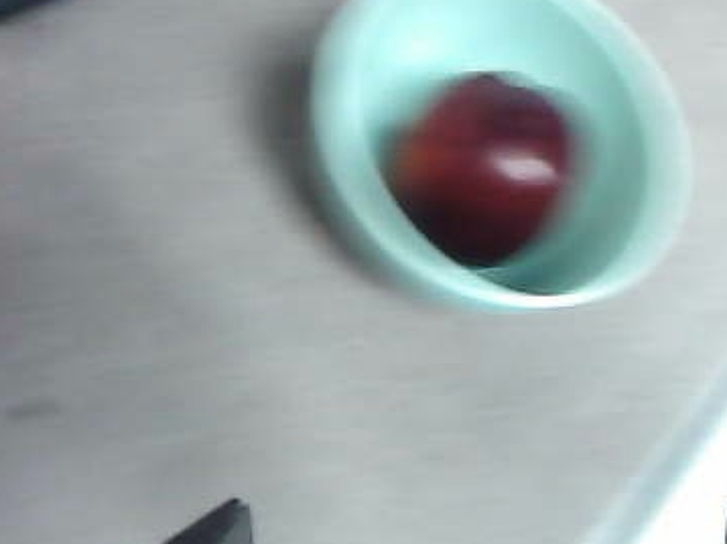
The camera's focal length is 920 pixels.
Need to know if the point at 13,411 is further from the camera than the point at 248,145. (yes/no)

No.

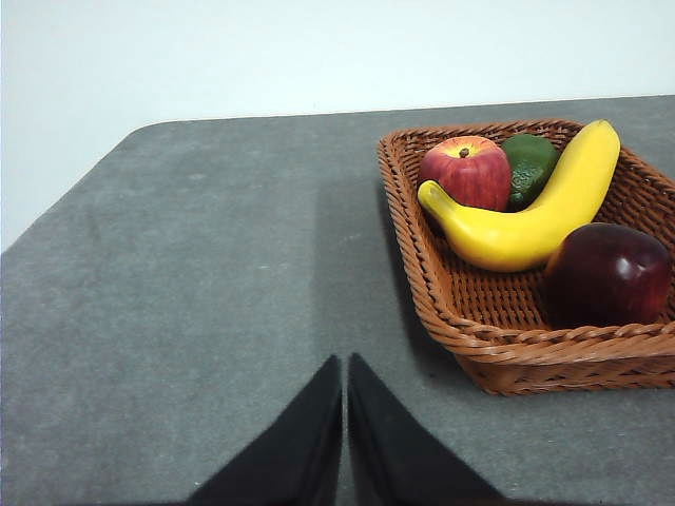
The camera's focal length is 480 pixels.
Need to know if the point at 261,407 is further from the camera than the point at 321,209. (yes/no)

No.

